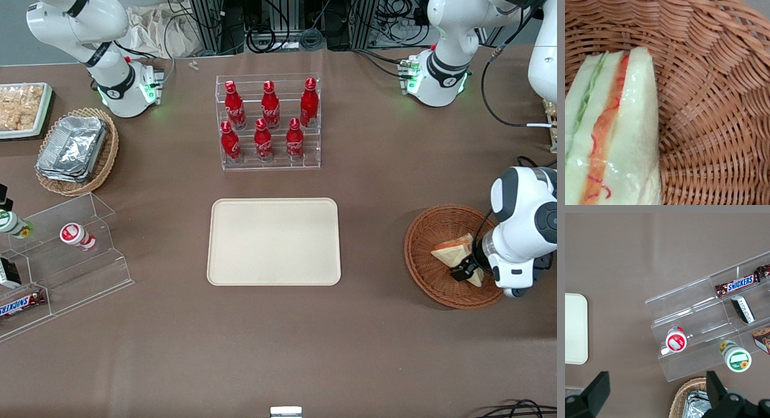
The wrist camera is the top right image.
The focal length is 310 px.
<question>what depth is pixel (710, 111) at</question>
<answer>~22 centimetres</answer>
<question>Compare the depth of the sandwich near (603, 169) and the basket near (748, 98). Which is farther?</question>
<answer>The basket</answer>
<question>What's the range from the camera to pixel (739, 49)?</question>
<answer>~18 centimetres</answer>
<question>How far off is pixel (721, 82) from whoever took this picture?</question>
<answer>~22 centimetres</answer>
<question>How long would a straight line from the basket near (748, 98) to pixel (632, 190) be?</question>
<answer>~10 centimetres</answer>
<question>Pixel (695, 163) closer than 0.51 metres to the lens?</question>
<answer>Yes</answer>
